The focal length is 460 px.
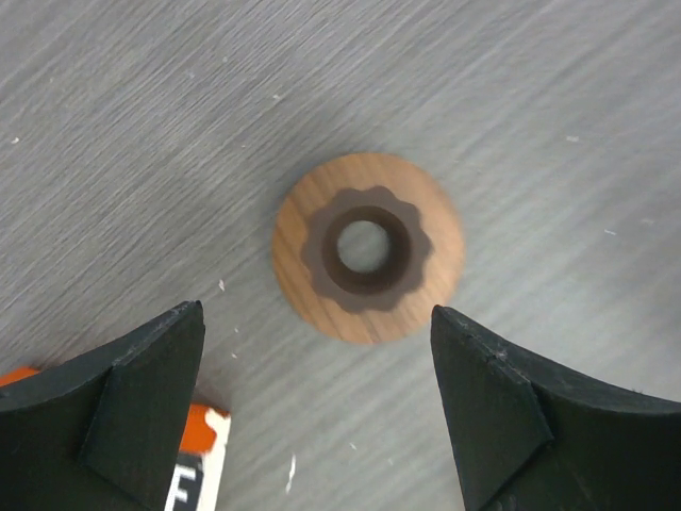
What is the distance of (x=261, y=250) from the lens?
265 millimetres

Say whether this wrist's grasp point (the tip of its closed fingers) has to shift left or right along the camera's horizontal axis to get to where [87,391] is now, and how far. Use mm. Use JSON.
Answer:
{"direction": "left", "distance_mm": 35}

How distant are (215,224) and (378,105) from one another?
114 mm

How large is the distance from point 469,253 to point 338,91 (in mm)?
118

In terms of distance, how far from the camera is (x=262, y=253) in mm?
265

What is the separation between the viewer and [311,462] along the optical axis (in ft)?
0.914

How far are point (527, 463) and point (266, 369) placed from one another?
209mm

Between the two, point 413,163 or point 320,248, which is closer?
point 320,248

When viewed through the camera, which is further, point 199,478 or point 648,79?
point 648,79

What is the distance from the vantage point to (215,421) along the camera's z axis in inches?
10.13

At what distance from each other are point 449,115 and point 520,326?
128 mm

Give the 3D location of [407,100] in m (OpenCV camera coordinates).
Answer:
(0.037, -0.086, 0.257)

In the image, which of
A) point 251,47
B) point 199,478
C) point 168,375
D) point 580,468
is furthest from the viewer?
point 251,47

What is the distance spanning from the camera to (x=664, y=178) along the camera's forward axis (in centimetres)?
26.4

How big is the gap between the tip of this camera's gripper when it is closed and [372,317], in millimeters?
98

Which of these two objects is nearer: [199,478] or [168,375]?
[168,375]

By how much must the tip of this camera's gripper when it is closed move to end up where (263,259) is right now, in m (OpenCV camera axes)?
(-0.037, -0.017, 0.116)

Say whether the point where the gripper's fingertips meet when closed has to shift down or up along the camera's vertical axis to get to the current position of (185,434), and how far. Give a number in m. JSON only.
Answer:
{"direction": "down", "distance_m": 0.072}

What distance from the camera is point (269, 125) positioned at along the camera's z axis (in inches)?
10.15

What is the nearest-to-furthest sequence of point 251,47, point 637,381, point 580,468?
point 580,468 < point 251,47 < point 637,381

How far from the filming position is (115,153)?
25.8cm

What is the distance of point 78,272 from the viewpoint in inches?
10.43

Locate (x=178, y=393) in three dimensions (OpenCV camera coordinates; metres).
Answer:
(-0.044, 0.037, 0.122)

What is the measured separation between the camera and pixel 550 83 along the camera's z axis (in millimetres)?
258

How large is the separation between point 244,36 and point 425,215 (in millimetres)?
140

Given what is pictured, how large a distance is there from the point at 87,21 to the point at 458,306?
0.264 meters

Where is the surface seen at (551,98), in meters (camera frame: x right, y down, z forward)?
(0.117, -0.087, 0.258)
